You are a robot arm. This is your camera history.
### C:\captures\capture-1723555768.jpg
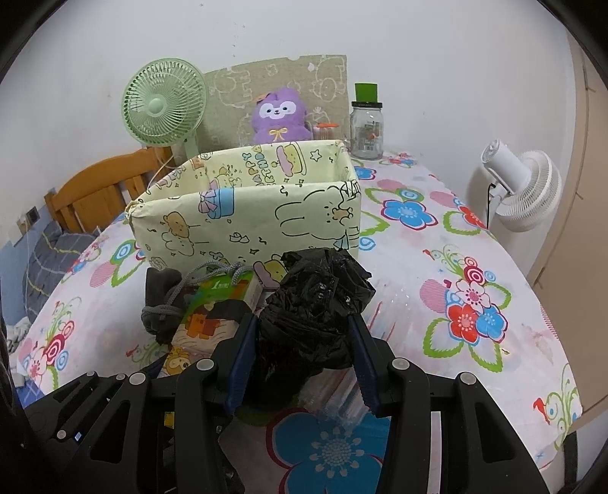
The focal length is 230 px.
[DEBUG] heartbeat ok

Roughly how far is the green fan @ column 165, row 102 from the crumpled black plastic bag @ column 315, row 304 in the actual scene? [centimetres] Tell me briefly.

Approximately 51.5 centimetres.

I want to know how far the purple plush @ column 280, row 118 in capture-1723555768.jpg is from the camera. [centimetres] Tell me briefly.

I'd estimate 48.2 centimetres.

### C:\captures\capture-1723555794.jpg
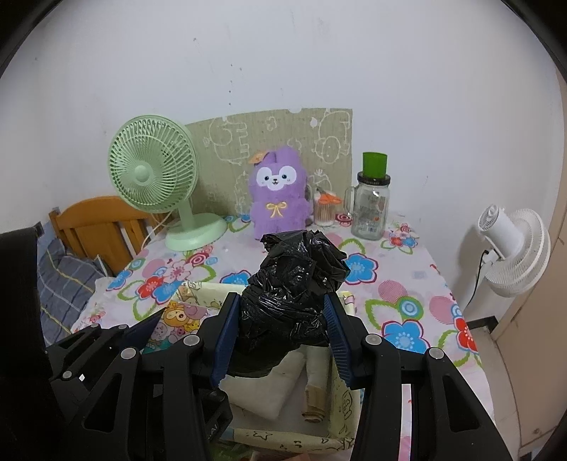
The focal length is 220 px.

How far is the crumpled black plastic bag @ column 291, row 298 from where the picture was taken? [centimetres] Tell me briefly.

About 11.0 centimetres.

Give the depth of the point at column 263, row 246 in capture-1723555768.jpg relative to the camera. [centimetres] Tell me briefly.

Somewhere near 17.4 centimetres.

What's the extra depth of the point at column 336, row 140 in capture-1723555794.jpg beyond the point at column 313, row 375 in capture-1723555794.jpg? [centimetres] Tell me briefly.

My estimate is 29.8 centimetres.

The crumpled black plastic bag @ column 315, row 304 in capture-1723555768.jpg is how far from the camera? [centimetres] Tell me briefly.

Estimated at 11.0 centimetres.

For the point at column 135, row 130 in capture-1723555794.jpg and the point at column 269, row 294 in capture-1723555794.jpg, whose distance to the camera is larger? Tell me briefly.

I think the point at column 135, row 130 in capture-1723555794.jpg.

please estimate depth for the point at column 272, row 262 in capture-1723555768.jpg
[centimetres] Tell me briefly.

I'd say 18.5 centimetres.

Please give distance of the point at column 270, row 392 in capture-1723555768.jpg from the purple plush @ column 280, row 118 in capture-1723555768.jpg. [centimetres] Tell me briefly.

About 55.3 centimetres, straight-line.

